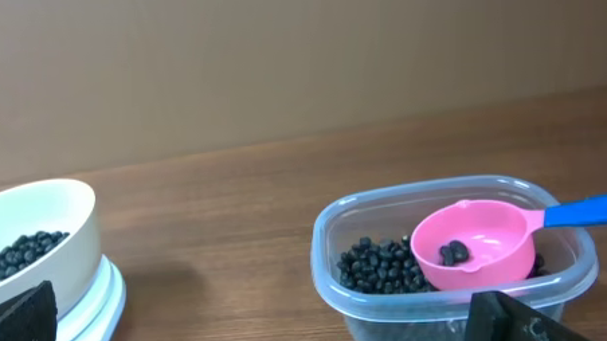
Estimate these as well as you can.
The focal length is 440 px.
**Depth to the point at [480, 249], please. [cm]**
31.9

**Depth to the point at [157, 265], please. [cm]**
42.1

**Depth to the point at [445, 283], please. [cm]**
28.1

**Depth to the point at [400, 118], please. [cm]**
61.9

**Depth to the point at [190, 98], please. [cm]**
61.0

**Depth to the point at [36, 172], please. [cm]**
66.4

